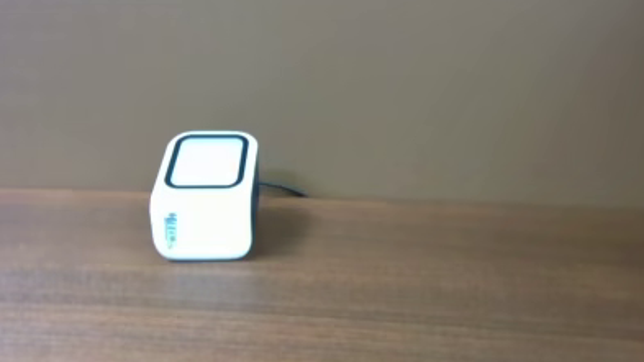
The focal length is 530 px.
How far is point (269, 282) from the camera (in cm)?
46.6
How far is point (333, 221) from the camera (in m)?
0.577
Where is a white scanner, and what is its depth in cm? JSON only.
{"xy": [207, 187], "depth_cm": 48.5}
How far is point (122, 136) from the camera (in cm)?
61.1
